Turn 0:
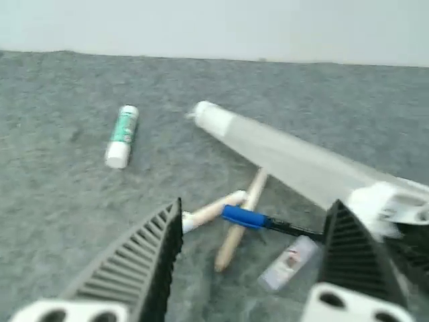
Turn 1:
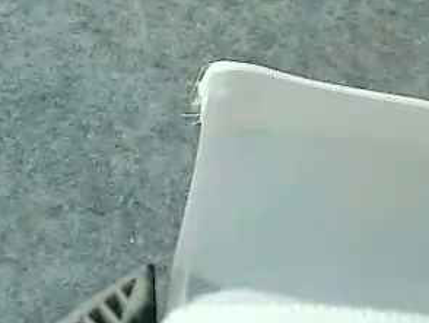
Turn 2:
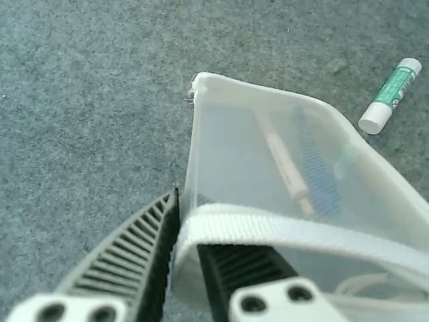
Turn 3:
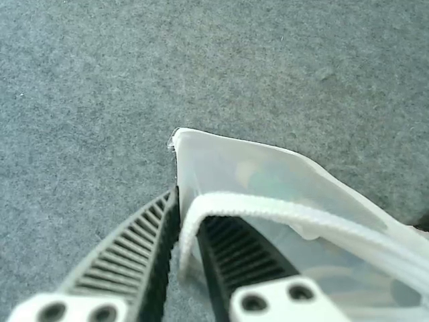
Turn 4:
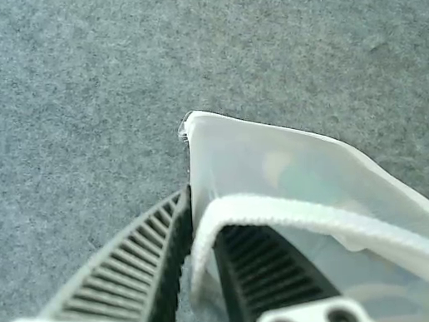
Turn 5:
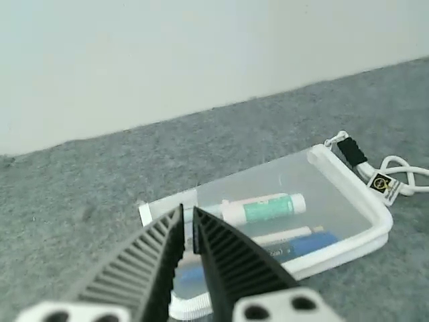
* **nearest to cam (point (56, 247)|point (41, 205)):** Point (56, 247)
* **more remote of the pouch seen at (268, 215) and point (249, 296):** The pouch seen at (268, 215)
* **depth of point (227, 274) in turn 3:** 9.2 centimeters
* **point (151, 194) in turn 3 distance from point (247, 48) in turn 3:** 16.6 centimeters
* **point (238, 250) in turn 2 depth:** 9.4 centimeters
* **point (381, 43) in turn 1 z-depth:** 26.9 centimeters
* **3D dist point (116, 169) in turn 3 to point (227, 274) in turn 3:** 19.4 centimeters
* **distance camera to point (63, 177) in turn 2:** 23.2 centimeters
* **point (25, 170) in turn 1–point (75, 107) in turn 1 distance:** 3.1 centimeters
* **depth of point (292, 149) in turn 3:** 27.6 centimeters
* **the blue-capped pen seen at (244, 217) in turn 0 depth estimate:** 25.2 centimeters
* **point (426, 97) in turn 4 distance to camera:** 27.4 centimeters
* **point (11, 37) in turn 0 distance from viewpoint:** 38.5 centimeters
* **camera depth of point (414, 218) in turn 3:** 26.8 centimeters
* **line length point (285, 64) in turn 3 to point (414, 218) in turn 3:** 18.1 centimeters
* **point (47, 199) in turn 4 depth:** 26.0 centimeters
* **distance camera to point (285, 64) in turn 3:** 29.3 centimeters
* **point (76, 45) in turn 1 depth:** 26.8 centimeters
